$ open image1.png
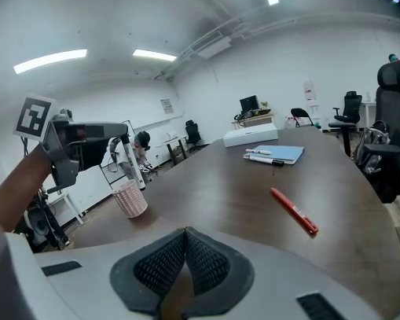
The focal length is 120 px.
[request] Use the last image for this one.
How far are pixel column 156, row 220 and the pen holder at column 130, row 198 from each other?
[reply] 4.2 inches.
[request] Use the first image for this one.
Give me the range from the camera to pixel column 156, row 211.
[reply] 12.9 inches.
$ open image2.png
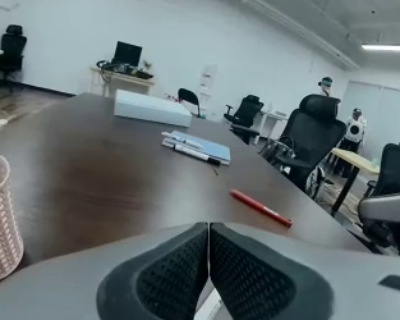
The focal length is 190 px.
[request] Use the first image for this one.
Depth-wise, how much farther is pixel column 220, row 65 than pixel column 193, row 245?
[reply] 124.0 inches.
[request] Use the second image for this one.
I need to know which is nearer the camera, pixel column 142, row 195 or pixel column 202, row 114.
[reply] Pixel column 142, row 195.
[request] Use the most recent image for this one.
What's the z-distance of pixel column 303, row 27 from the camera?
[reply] 126.4 inches.
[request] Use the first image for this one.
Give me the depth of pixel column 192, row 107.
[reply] 173.6 inches.
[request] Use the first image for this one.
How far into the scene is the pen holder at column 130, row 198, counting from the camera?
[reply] 12.1 inches.
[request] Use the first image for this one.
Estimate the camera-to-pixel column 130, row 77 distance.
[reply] 120.3 inches.
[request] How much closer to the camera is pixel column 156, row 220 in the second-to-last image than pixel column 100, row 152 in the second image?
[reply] 5.2 inches.
